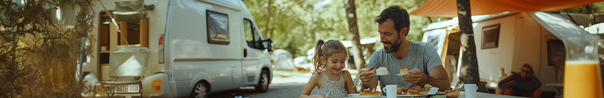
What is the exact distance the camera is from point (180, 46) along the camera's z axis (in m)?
7.47

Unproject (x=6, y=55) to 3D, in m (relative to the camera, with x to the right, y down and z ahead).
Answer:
(-2.10, 0.05, 4.07)

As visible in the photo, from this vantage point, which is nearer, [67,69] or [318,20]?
[67,69]

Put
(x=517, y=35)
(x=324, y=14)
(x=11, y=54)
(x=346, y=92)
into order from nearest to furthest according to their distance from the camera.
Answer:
(x=346, y=92), (x=11, y=54), (x=517, y=35), (x=324, y=14)

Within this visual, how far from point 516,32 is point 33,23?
7047 millimetres

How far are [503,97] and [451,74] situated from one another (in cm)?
850

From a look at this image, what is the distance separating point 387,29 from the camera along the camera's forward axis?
10.1 feet

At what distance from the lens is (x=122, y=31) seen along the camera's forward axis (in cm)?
766

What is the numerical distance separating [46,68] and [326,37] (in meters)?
33.9

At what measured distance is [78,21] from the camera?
15.8ft

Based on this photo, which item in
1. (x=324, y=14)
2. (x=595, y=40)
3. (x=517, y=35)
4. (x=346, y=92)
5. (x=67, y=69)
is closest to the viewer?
(x=595, y=40)

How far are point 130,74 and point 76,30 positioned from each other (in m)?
2.30

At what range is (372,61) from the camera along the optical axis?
132 inches

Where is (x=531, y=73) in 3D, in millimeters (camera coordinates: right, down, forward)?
(3337, 356, 7691)

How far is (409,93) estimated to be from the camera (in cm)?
254

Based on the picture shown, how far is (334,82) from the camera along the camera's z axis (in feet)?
10.9

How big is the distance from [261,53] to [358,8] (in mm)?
17816

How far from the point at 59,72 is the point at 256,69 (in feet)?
14.2

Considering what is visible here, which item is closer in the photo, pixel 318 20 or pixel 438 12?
pixel 438 12

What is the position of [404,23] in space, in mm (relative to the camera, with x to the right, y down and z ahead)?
(595, -151, 3133)

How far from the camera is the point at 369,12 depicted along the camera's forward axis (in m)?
27.2

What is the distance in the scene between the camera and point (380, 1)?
25.3 meters

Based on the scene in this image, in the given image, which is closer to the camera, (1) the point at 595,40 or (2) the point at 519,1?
(1) the point at 595,40
